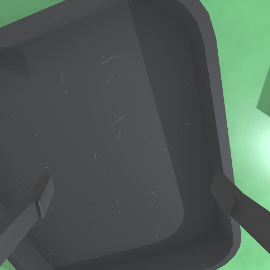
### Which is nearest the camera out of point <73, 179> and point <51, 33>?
Point <51, 33>.

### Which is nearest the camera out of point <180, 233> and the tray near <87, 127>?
The tray near <87, 127>.

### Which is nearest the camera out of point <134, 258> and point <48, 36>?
Point <48, 36>.

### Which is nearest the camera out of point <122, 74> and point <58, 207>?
Point <122, 74>.

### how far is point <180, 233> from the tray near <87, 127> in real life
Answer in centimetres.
~16.2 centimeters.

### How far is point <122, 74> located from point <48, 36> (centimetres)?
~6.0 centimeters.

